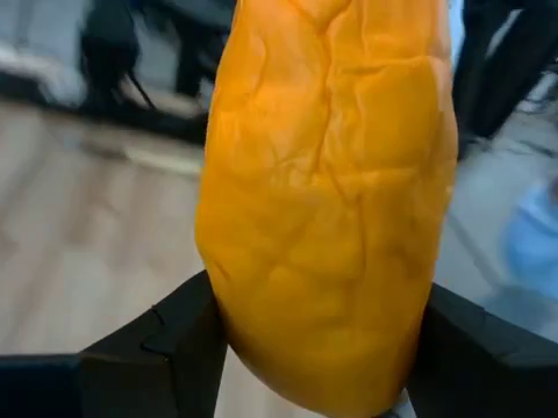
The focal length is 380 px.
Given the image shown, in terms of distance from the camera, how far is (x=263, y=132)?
7.1 cm

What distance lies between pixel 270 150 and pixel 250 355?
4.5cm

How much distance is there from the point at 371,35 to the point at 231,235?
0.045 m

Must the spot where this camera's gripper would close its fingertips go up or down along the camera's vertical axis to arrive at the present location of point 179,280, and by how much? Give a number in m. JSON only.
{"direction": "down", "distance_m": 0.061}

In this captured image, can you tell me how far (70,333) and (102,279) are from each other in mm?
68

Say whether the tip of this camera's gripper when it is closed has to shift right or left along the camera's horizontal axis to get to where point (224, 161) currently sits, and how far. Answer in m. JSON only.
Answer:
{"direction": "left", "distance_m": 0.019}

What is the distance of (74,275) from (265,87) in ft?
1.251

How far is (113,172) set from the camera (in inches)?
20.54

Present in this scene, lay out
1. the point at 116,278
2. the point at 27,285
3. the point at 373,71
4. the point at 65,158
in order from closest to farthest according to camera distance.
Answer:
the point at 373,71 → the point at 27,285 → the point at 116,278 → the point at 65,158

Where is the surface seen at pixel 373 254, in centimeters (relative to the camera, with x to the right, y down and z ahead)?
(1.7, 0.8, 6.9)

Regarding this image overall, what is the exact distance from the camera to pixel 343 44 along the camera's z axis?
0.217 ft

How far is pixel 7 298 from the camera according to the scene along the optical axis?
0.335 m

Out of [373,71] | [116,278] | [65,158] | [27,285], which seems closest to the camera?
[373,71]

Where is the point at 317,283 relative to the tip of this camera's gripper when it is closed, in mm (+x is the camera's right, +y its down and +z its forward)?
(-1, -6, -39)

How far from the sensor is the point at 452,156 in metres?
0.075

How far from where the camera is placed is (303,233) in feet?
0.229

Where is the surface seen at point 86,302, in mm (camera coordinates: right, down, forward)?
(-188, 91, 361)

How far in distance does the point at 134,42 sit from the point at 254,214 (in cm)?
57.7

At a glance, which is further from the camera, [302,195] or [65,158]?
[65,158]

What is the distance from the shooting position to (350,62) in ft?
0.216

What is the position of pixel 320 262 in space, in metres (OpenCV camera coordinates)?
(0.008, 0.010, 0.070)

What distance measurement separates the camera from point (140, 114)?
628 millimetres

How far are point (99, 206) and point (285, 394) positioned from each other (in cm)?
44.5

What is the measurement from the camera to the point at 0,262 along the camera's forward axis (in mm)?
360

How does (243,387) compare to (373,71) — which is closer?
(373,71)

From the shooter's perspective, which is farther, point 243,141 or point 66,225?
point 66,225

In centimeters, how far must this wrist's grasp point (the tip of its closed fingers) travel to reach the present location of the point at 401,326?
3.9
